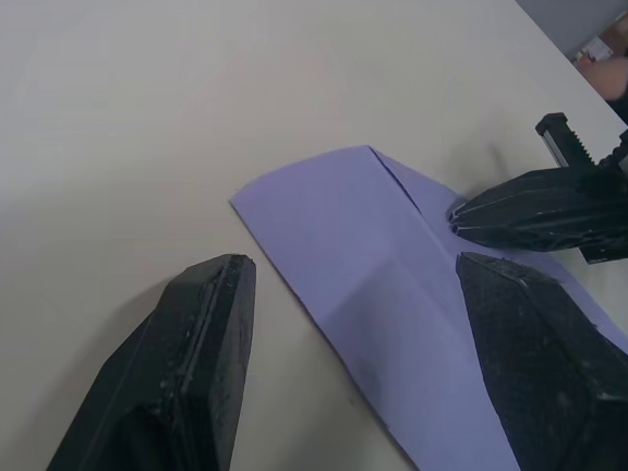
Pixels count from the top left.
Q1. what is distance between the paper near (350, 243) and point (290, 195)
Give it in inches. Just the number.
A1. 0.9

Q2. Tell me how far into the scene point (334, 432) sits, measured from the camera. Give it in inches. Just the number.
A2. 4.0

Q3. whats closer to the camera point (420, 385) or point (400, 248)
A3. point (420, 385)

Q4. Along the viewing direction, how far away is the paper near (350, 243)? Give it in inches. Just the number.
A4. 5.2

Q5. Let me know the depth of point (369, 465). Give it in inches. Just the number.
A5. 4.0

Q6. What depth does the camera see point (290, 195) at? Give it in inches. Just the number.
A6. 5.1

